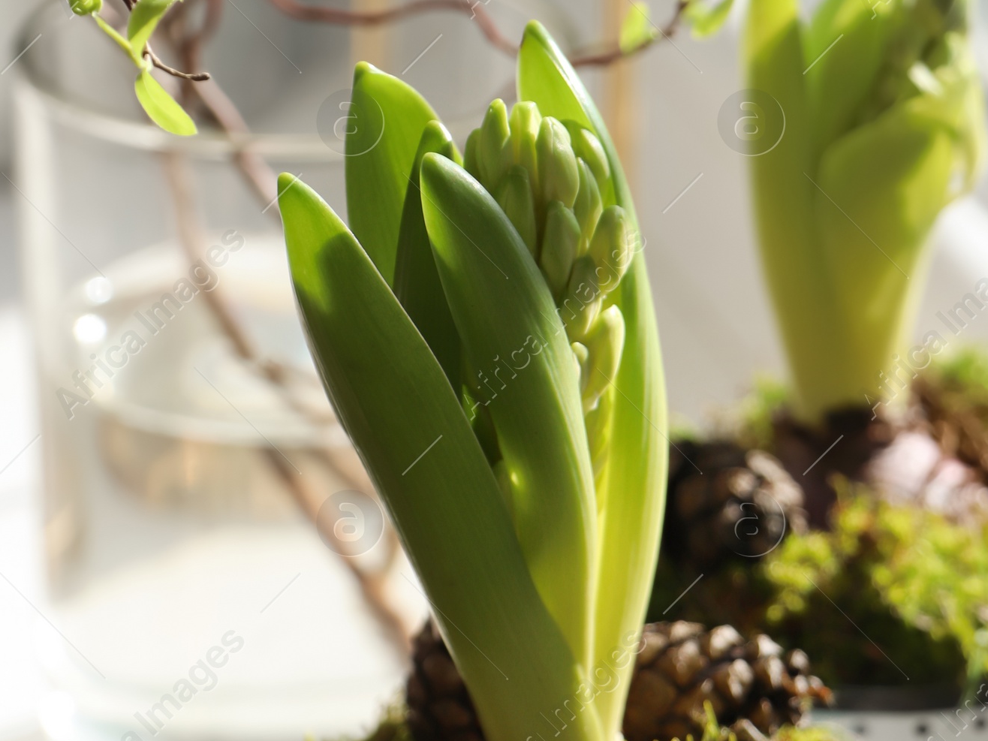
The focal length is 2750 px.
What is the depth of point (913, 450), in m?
0.560
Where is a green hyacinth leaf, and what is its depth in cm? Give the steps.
Position in the image: (631, 401)
Endpoints: (534, 22), (621, 725)
Span in pixels = sqrt((621 - 534)^2 + (725 - 22)^2) = 708 px
Physical span ≈ 11.3 cm
Depth = focal length * physical span / span in pixels = 2750 * 11.3 / 708 = 43.9 cm
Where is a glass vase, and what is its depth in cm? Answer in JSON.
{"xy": [212, 393], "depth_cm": 60.2}
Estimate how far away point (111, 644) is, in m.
0.596
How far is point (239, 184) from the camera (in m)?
0.594
